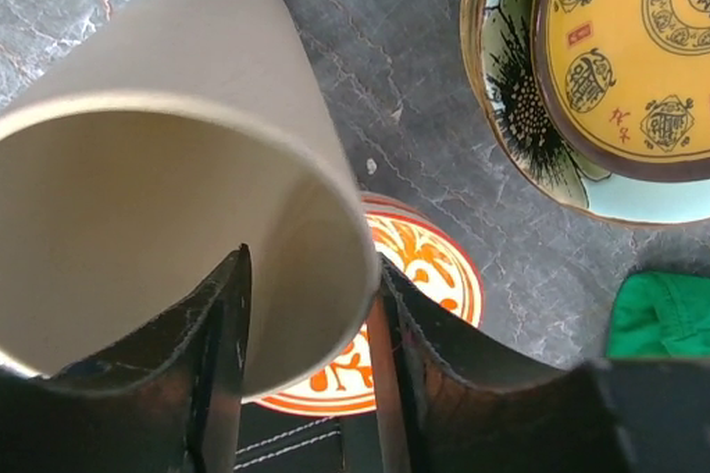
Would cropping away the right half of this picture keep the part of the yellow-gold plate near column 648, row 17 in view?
no
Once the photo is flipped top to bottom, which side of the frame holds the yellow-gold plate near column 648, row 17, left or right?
right
